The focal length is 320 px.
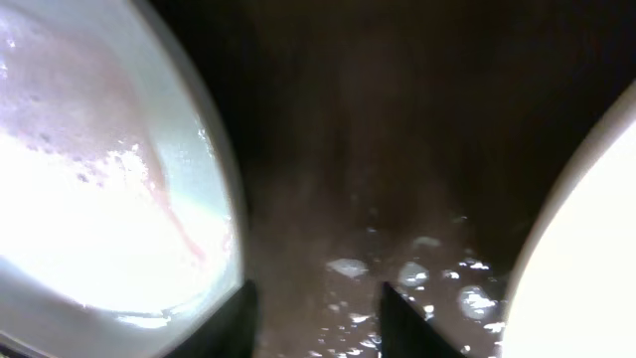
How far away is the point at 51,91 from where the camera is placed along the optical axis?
0.097 metres

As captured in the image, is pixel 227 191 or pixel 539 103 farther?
pixel 227 191

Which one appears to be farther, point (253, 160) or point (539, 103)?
point (253, 160)

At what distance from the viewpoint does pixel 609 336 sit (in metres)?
0.089

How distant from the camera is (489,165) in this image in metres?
0.080

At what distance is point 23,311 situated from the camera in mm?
143

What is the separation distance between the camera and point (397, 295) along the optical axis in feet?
0.265

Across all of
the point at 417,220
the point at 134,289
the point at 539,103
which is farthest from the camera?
the point at 134,289

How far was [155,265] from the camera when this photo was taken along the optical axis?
120 mm

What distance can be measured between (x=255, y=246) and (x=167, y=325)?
0.208ft

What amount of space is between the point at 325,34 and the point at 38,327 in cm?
17.3

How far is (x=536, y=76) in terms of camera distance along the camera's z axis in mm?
70

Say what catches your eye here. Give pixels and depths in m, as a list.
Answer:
- pale green round plate [99,170]: 0.106 m
- white round plate [586,248]: 0.081 m

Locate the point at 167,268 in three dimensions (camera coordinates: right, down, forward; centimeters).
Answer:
(-5.5, 3.4, 12.0)

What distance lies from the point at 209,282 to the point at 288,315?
0.106 ft

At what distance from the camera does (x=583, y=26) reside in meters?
0.064

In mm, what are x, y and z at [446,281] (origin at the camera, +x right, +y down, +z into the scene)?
(40, 32, 98)

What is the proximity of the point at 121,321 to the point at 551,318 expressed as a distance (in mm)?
162
